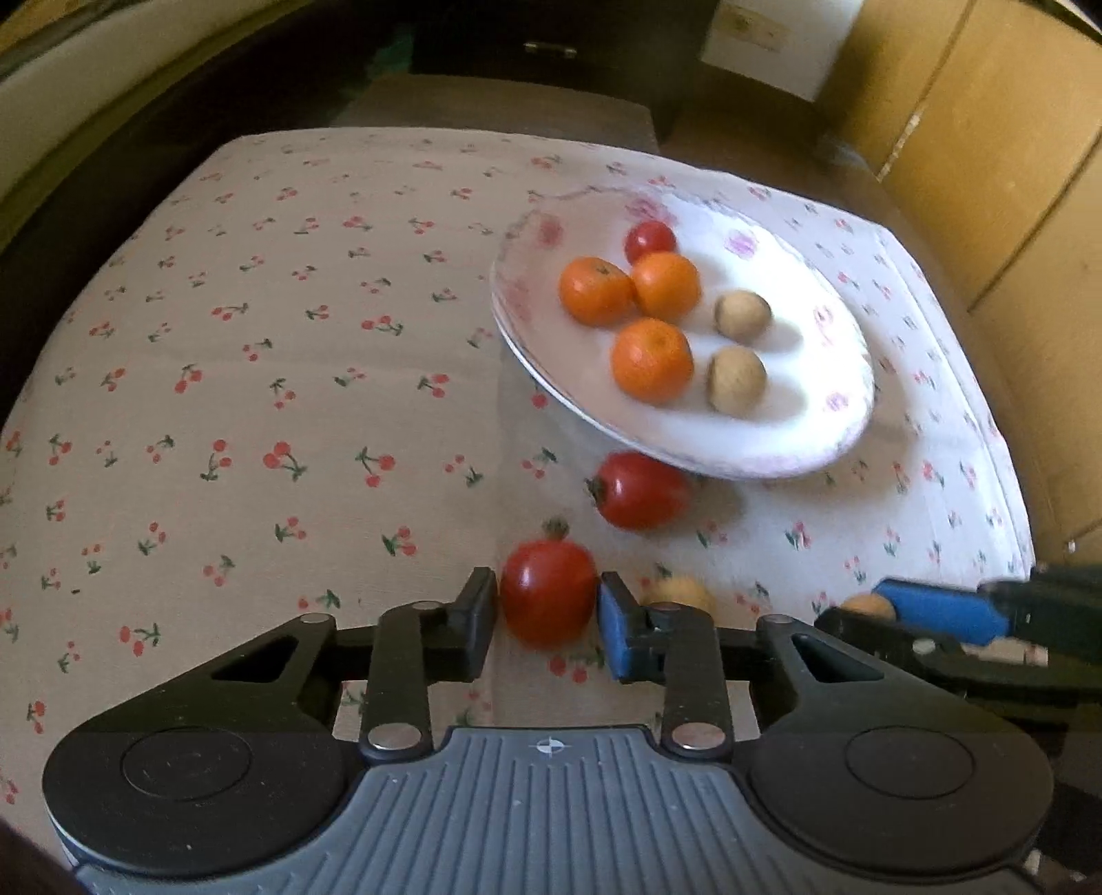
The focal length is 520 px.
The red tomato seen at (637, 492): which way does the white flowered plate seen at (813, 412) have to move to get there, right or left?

left

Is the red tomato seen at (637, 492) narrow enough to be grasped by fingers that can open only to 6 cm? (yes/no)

Yes.

